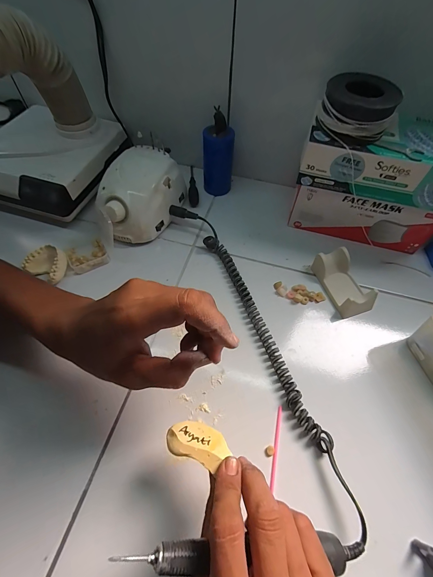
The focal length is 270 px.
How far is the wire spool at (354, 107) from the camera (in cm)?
32.7
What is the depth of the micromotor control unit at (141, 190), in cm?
42.9
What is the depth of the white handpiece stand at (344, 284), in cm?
38.2
